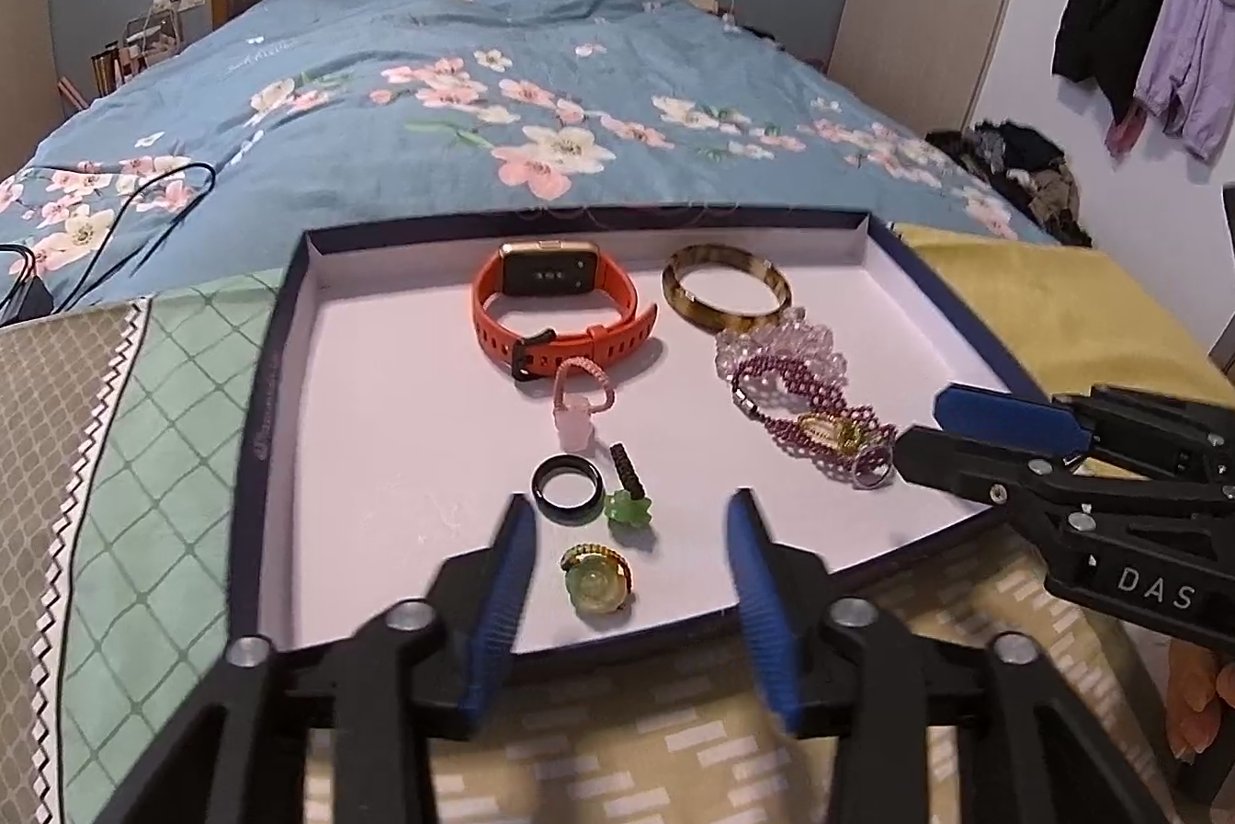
Prompt: If the tray at (386, 449) were pushed a little toward the right edge of the frame, would it get farther from the centre?
[a] no
[b] yes
Response: [a] no

Prompt: Suppose you tipped the photo onto its side so its top edge faced right. Which of the orange smartwatch or the pink charm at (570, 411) would sit nearer the right edge?
[a] the pink charm
[b] the orange smartwatch
Response: [b] the orange smartwatch

Prompt: If you covered the half of the photo that doesn't show the part of the tray at (386, 449), which half would stay visible, right or left?
[a] left
[b] right
Response: [a] left

